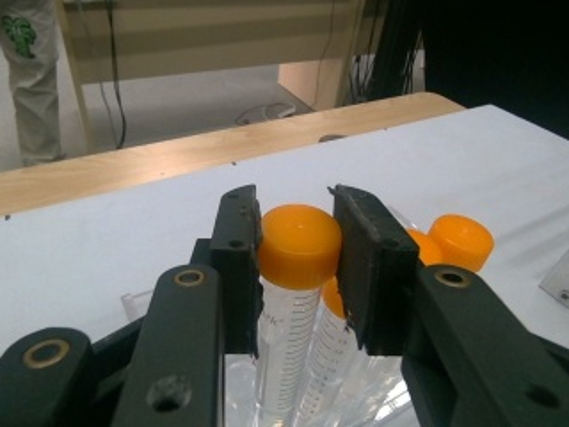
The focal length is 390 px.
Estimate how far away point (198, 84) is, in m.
2.30
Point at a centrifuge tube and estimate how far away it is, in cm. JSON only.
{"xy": [299, 251], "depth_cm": 9.1}
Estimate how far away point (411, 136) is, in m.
0.45
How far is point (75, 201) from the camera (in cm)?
32.4
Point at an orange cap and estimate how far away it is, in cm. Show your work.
Position in the image: (461, 235)
Edge pixels: (433, 228), (488, 256)
Size in the image = √((488 - 433)² + (256 - 228)²) = 62 px
Real size ≈ 2.0 cm
Distance = focal length × real size / size in the image = 390 × 2.0 / 62 = 12.6 cm
